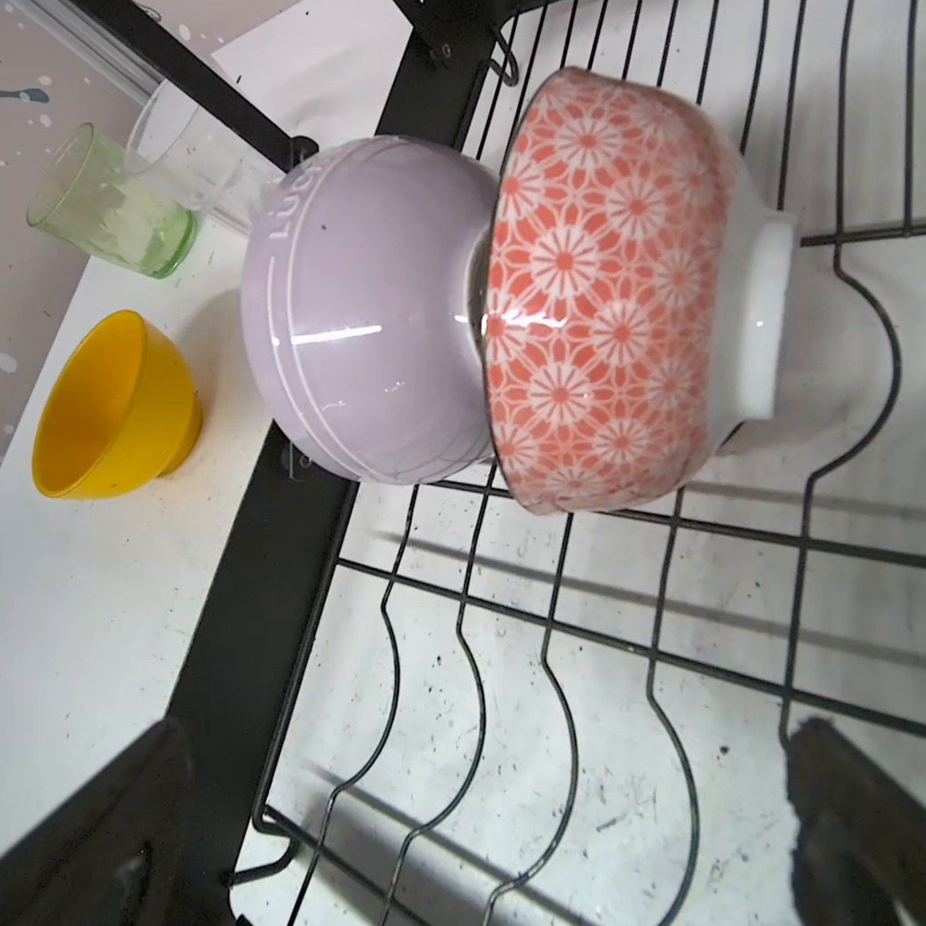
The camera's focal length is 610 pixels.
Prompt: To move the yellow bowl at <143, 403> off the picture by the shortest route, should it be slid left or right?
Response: left

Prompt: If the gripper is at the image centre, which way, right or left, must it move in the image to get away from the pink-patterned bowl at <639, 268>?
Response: left

